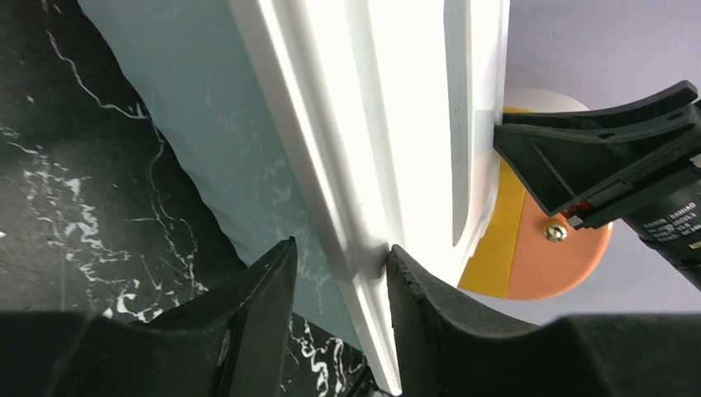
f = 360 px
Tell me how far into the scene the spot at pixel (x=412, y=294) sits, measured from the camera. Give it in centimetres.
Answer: The depth is 8.9cm.
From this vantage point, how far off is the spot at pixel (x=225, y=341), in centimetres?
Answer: That's 6.0cm.
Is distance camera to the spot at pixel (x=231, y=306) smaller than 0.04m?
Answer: no
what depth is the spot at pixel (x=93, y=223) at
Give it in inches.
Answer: 7.6in, roughly.
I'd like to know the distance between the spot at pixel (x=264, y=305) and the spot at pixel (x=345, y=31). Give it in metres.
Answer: Roughly 0.085m.
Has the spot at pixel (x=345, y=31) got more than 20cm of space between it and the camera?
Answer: no
